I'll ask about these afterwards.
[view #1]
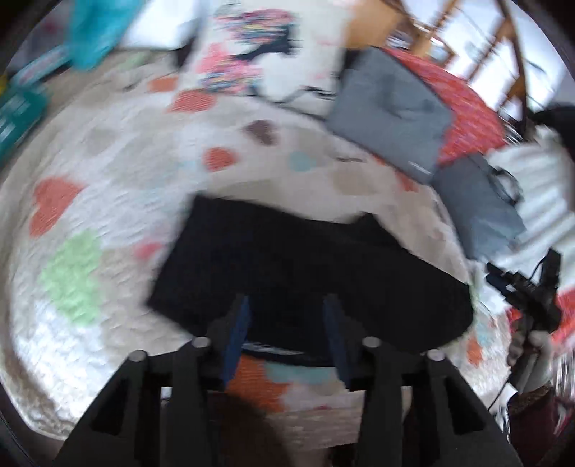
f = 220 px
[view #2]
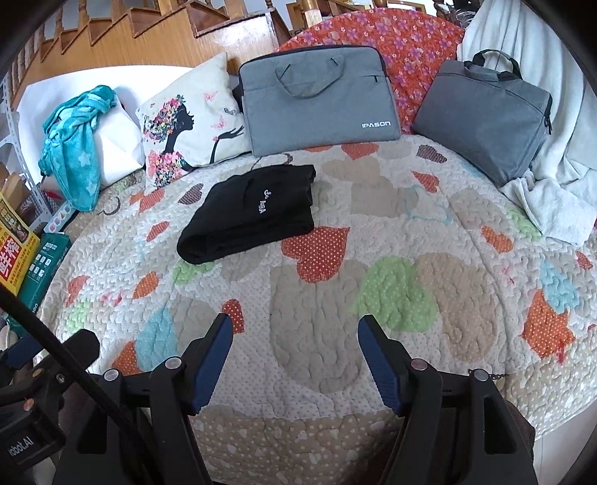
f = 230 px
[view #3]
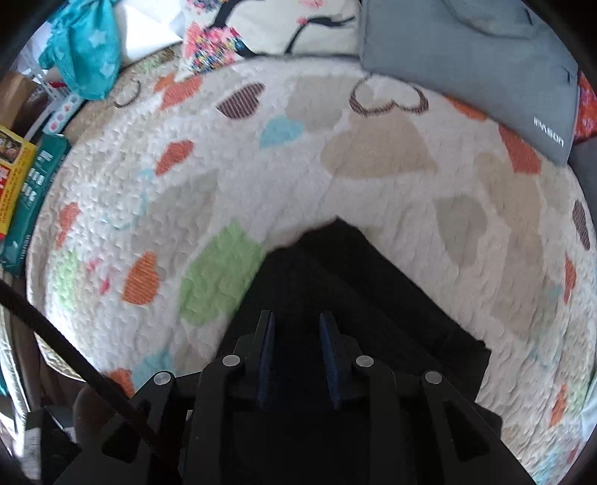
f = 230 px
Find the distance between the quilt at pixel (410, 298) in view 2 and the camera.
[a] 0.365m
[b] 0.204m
[b] 0.204m
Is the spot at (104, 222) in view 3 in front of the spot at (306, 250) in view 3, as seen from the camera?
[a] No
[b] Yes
[a] No
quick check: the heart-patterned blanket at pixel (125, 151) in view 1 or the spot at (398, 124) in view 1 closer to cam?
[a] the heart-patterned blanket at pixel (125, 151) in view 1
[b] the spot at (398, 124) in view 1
[a] the heart-patterned blanket at pixel (125, 151) in view 1
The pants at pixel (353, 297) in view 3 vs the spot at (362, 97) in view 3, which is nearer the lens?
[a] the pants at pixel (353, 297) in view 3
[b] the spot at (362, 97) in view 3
[a] the pants at pixel (353, 297) in view 3
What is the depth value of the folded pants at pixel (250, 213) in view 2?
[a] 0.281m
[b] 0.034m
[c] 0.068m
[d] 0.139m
[a] 0.281m
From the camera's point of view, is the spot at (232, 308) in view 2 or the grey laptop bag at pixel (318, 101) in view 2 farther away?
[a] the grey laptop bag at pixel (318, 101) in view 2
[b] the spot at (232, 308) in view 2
[a] the grey laptop bag at pixel (318, 101) in view 2
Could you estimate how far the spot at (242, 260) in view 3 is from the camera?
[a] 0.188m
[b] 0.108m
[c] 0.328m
[a] 0.188m
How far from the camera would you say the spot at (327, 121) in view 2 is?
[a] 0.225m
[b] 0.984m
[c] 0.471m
[c] 0.471m
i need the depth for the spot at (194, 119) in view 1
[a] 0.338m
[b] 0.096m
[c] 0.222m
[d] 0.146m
[a] 0.338m
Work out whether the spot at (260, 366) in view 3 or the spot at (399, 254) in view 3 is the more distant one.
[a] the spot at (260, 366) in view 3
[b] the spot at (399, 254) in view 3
[b] the spot at (399, 254) in view 3
